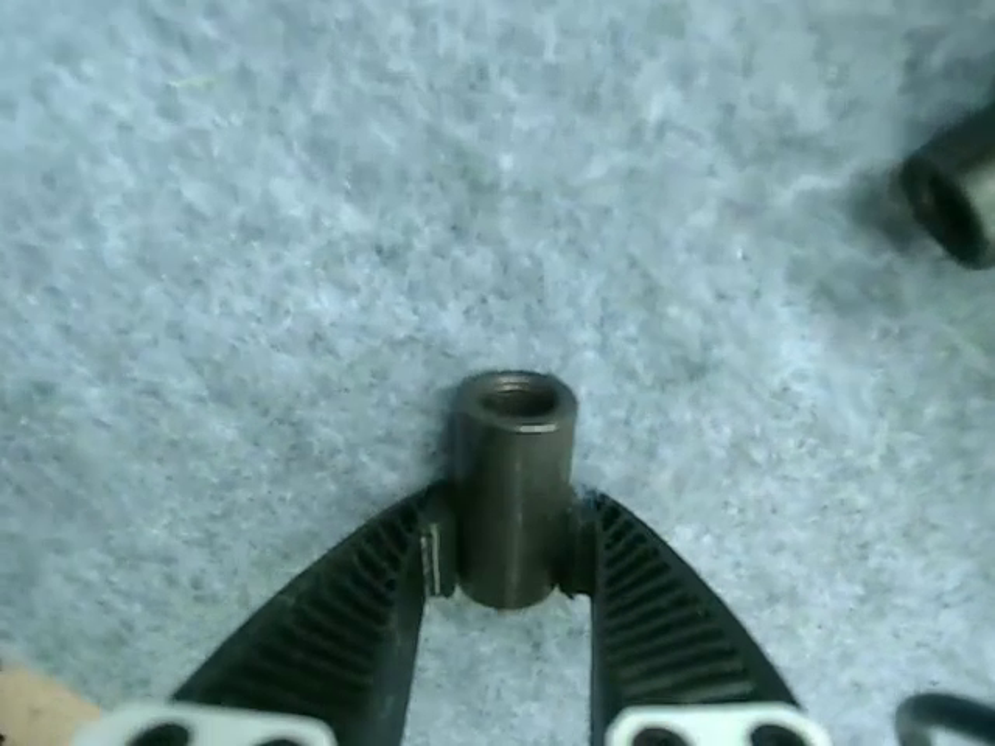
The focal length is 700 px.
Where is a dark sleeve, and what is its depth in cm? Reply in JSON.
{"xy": [515, 457], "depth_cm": 9.8}
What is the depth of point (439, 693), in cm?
13.9
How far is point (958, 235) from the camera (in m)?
0.091
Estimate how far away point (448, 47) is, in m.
0.090
